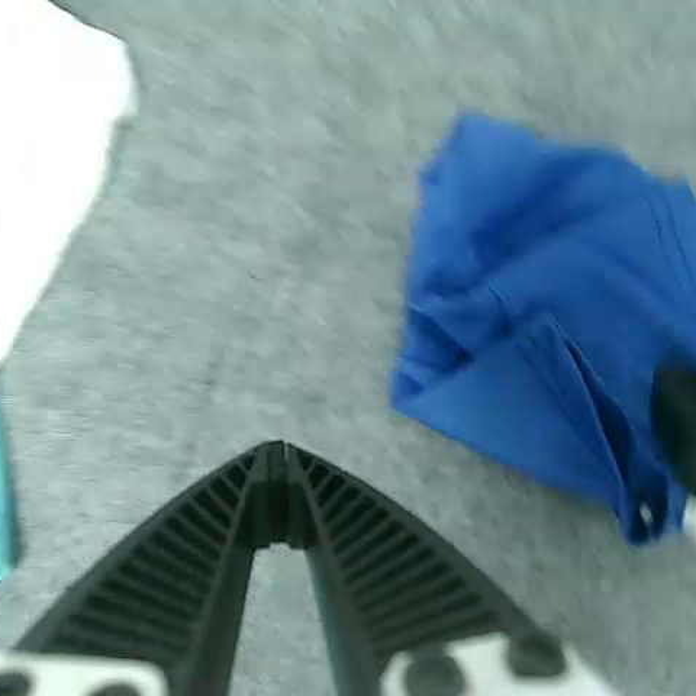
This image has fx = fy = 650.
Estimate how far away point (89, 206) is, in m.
0.281
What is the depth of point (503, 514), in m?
0.287
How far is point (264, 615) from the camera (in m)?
0.277
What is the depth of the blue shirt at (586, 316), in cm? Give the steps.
Actual span ~ 13.6 cm
Endpoints: (514, 467), (654, 178)
Span in the image = sqrt((654 - 514)**2 + (467 - 178)**2) = 321 px
Depth = focal length * actual span / span in the image = 650 * 13.6 / 321 = 27.5 cm
